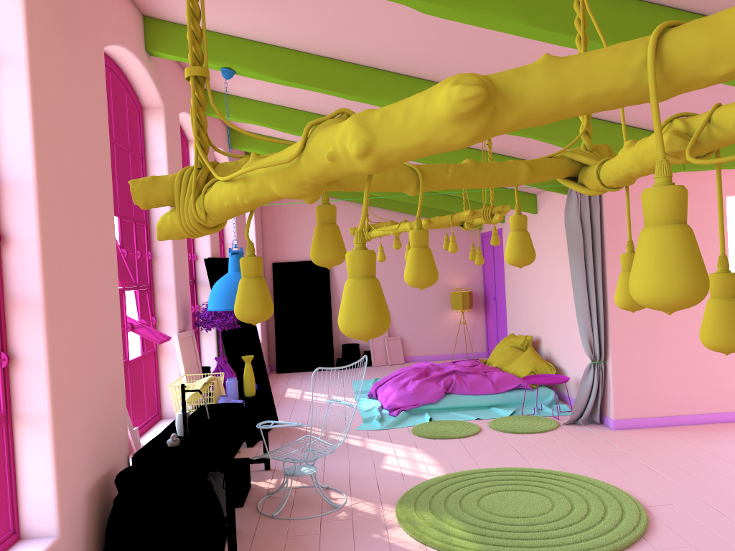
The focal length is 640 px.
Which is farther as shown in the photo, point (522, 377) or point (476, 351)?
point (476, 351)

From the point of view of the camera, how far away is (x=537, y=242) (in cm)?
955

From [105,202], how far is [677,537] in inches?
175

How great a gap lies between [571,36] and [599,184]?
1.79 metres

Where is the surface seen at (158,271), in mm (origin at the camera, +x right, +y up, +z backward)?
(-1883, 102, -5750)

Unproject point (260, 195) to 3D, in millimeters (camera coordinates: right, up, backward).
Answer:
(-238, 194, -1410)

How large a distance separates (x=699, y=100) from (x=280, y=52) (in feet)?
10.6

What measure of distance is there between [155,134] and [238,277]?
1636mm

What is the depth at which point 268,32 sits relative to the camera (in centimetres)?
498

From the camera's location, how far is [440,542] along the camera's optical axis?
441 cm

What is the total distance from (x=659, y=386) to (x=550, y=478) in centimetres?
242

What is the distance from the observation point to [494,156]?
7389mm

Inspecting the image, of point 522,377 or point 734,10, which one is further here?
point 522,377

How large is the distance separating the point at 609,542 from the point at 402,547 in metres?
1.40

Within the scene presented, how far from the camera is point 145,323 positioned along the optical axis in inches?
211

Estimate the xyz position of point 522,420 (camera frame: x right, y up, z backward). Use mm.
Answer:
(1870, -1669, -7696)

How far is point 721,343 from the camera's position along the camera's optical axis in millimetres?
1326

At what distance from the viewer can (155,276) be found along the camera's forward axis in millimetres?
5751

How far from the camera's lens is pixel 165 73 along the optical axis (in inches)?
229

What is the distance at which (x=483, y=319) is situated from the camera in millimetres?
13184

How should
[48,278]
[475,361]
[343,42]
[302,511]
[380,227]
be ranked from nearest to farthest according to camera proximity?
[48,278] → [343,42] → [302,511] → [380,227] → [475,361]

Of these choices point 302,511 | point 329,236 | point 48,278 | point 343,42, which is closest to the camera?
point 329,236

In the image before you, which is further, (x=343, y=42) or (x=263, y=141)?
(x=263, y=141)
